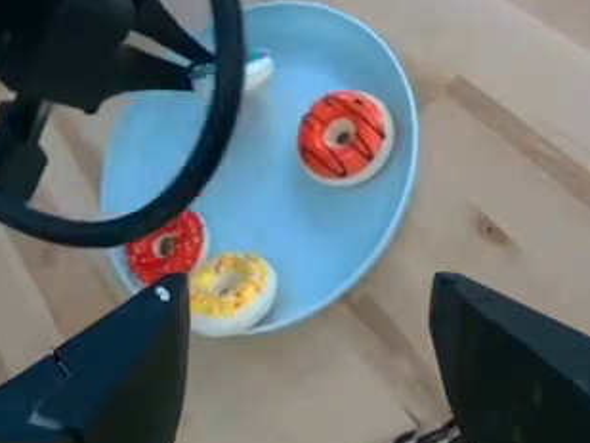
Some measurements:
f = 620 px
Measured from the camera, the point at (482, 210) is 294 mm away.
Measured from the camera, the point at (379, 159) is 304 mm away.
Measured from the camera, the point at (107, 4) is 223 mm away.
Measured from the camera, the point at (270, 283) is 302 mm away.
